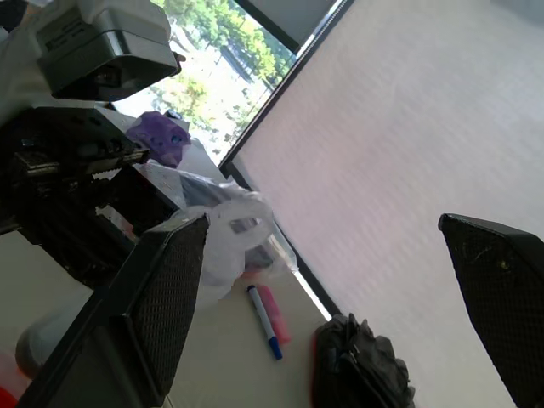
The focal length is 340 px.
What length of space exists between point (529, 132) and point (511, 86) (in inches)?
3.90

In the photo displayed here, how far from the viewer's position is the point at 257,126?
1038 mm

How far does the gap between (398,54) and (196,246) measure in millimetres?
845

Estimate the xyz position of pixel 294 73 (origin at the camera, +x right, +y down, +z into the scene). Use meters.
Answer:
(0.071, -0.367, 0.929)

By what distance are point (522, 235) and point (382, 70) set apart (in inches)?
32.73

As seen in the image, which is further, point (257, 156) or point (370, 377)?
point (257, 156)

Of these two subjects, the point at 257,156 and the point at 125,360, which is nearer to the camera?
the point at 125,360

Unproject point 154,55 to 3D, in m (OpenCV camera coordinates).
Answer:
(-0.045, -0.059, 0.130)

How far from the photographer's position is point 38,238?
151 mm

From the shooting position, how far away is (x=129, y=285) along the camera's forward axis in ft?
0.209

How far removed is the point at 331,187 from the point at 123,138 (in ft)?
2.453

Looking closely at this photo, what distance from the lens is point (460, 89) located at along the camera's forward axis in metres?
0.711

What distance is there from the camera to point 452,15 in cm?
72.1

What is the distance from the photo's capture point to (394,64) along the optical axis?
31.09 inches

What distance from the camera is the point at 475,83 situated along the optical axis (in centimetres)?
69.4

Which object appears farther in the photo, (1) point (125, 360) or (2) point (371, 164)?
(2) point (371, 164)

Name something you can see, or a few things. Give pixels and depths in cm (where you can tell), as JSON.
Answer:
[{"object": "black bag", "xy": [357, 365], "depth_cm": 48.5}, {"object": "pink-and-blue marker", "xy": [265, 320], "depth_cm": 53.0}, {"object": "clear plastic bag", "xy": [224, 229]}]

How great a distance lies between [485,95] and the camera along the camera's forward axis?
683 millimetres
